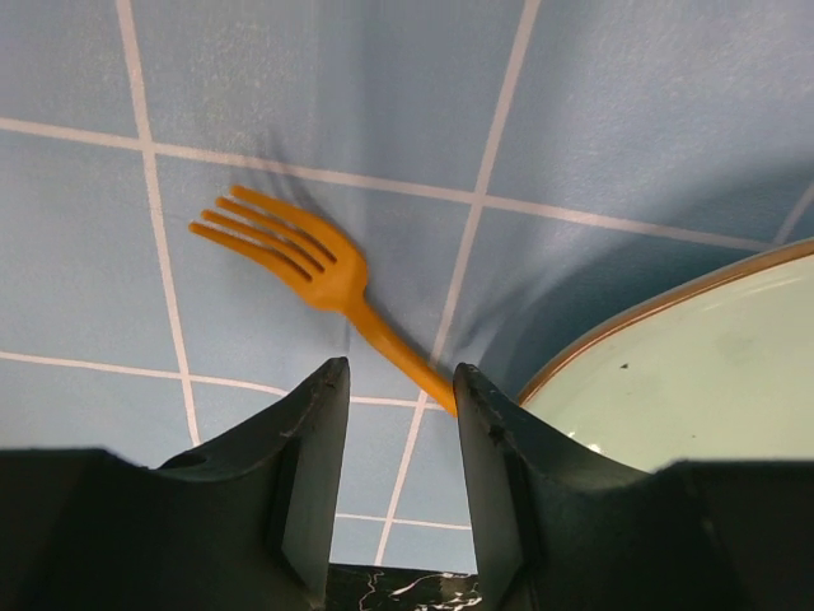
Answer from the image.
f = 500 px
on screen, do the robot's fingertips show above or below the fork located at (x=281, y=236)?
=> The robot's fingertips appear below the fork located at (x=281, y=236) in the image.
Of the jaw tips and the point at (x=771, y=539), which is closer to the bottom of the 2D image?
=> The point at (x=771, y=539) is closer to the bottom edge than the jaw tips.
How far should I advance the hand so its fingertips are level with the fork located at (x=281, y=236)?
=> Around 2.0 centimeters to go.
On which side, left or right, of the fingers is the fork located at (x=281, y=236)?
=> Left, as far as I can tell.
